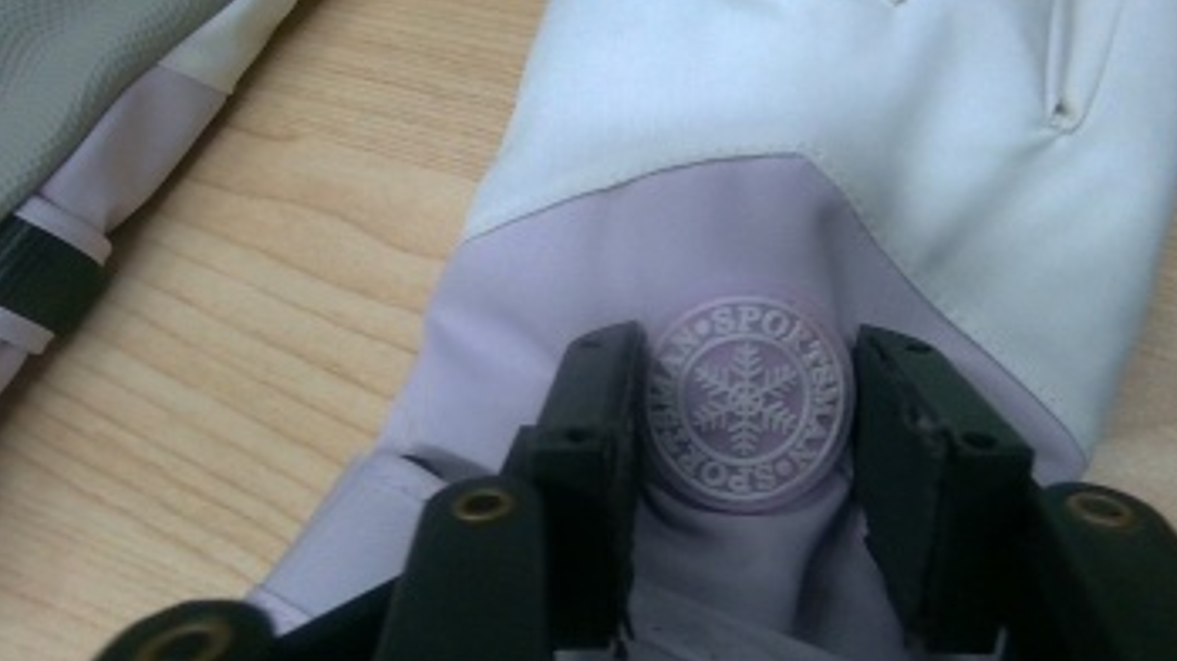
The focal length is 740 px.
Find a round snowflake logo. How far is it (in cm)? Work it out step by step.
Location: (747, 396)
Opposite edges: (748, 298), (748, 507)
Size in the image = 507 - 298 = 209 px
Physical size: about 2.6 cm
Depth = focal length * physical size / size in the image = 740 * 2.6 / 209 = 9.2 cm
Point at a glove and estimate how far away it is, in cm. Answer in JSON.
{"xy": [834, 143], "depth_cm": 10.2}
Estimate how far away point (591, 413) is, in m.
0.078
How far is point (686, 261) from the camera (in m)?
0.098
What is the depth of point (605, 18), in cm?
12.2
